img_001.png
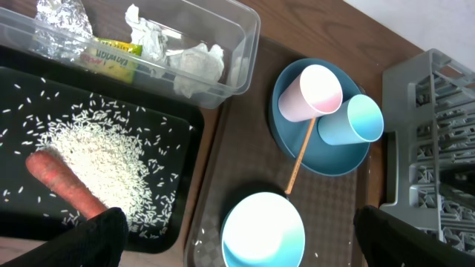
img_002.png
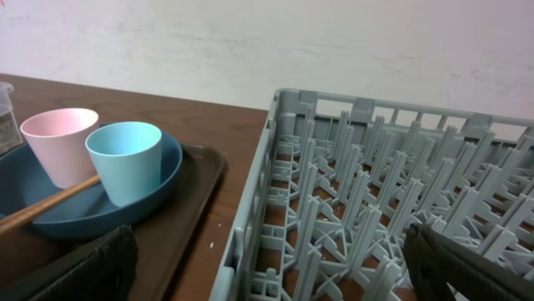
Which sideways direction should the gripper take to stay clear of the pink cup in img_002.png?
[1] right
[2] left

1

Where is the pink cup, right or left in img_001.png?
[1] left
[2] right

2

